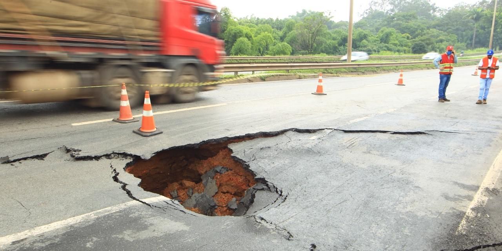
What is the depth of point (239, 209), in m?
3.665
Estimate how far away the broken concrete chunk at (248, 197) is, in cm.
378.1
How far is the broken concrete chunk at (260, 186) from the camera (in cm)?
388.9
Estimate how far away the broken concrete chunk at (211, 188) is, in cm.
444.9
